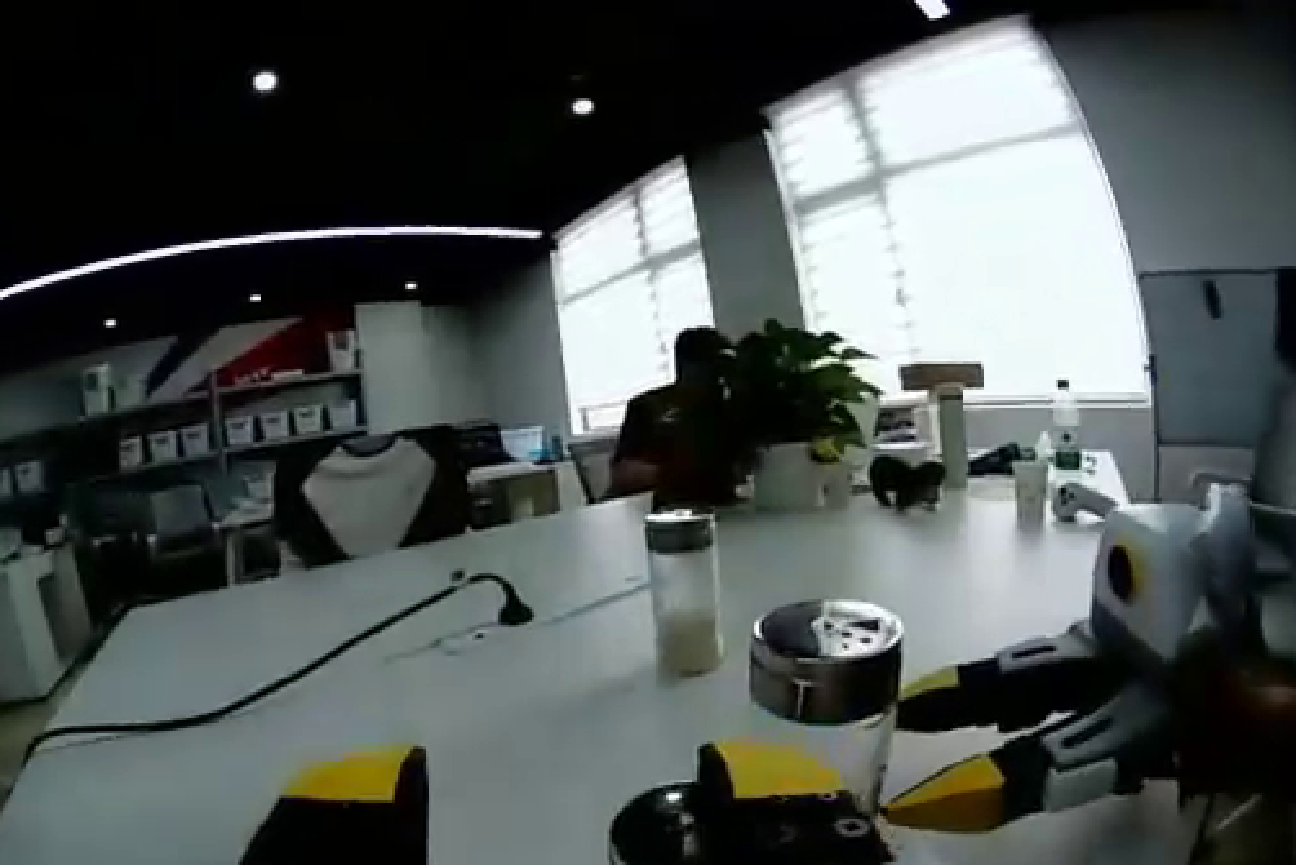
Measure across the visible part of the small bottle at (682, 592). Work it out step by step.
Physical span ~ 5.1 cm
Edge pixels: (651, 595), (718, 589)
Apparent span = sqrt((718 - 651)**2 + (595 - 589)**2) = 67 px
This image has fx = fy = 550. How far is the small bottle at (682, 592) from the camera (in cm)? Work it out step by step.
Distance = focal length * physical span / apparent span = 550 * 5.1 / 67 = 41.9 cm
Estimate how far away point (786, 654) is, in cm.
15.4
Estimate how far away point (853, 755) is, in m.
0.148
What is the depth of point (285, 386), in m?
4.475
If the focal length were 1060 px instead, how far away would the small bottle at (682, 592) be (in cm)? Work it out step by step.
Distance = focal length * physical span / apparent span = 1060 * 5.1 / 67 = 80.7 cm
